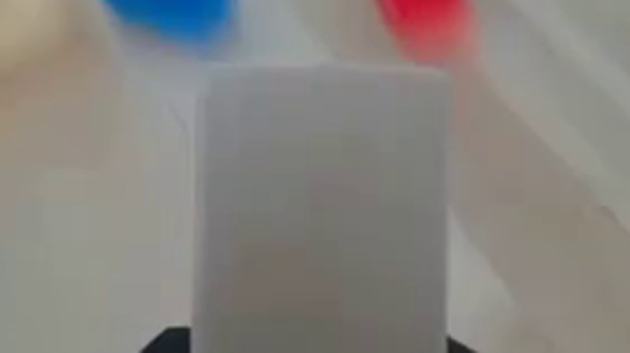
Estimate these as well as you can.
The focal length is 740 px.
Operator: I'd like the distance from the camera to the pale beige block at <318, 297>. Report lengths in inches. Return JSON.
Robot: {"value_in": 3.2}
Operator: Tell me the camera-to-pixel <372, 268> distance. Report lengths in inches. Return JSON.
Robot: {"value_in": 3.3}
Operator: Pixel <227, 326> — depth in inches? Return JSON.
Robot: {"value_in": 3.2}
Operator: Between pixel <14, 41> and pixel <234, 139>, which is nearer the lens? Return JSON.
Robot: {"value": "pixel <234, 139>"}
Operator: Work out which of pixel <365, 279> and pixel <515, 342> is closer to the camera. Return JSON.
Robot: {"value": "pixel <365, 279>"}
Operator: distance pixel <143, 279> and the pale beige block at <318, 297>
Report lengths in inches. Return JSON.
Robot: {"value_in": 8.6}
